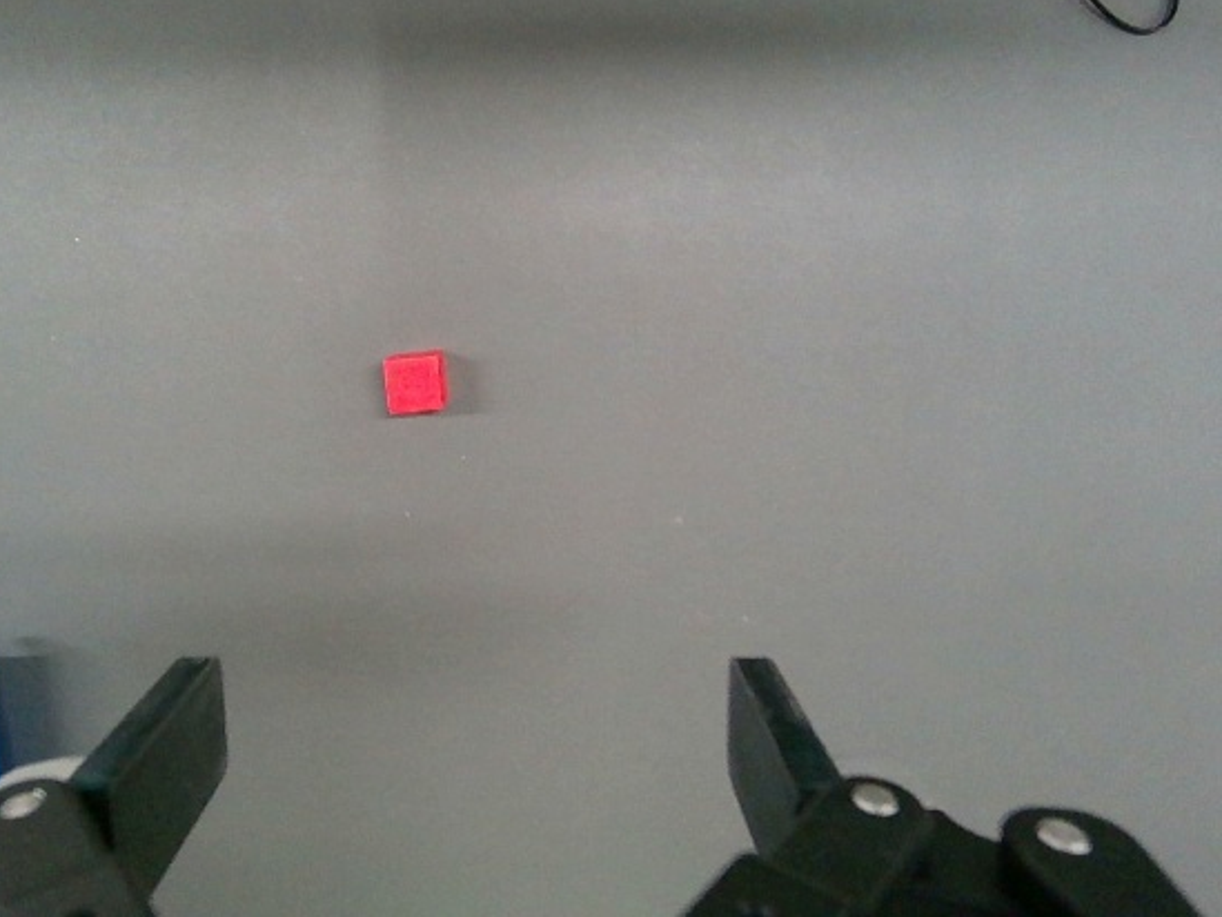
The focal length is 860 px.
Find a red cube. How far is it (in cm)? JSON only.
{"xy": [415, 386], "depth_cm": 59.1}
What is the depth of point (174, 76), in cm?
58.0
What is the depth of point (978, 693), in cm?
61.4
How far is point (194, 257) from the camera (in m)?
0.591
